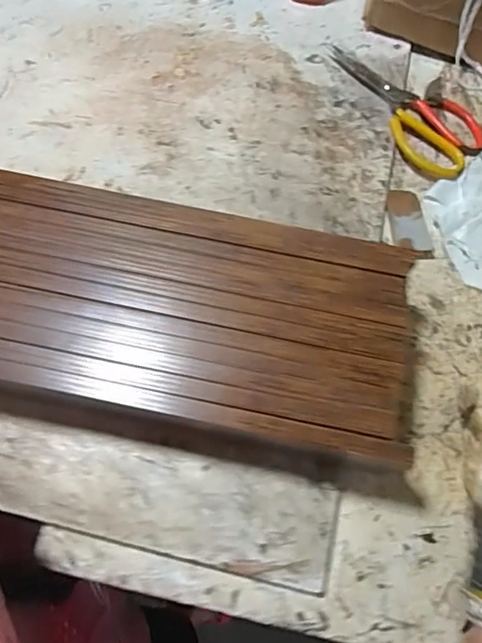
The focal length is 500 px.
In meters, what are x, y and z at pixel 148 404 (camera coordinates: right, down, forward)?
(-0.057, 0.050, 0.335)

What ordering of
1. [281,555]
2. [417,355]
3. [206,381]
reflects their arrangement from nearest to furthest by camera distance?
1. [206,381]
2. [281,555]
3. [417,355]

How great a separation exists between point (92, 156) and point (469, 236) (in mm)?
388

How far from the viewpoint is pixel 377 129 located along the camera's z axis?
0.514 metres

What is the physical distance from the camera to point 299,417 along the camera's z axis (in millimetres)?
333

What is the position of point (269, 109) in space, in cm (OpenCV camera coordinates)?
(3.3, -23.3, 52.3)

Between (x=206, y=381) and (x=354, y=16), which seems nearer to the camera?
(x=206, y=381)

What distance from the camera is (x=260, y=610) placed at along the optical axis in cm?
38.8

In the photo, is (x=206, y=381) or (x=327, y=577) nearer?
(x=206, y=381)

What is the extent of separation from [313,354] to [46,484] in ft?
0.733

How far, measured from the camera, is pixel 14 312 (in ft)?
1.162

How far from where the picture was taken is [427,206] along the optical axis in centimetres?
49.7

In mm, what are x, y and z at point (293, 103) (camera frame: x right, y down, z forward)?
(60, -242, 526)

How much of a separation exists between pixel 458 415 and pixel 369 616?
0.168 metres

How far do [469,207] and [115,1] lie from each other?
0.478 metres

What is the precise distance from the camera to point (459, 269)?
481 mm

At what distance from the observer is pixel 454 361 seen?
449 mm

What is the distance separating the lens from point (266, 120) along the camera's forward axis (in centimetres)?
51.8

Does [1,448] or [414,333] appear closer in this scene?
[1,448]

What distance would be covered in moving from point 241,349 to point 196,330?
3.4 centimetres

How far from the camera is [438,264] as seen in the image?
18.78 inches

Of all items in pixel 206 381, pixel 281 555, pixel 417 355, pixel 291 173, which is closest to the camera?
pixel 206 381

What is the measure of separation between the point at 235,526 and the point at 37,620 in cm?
16.1
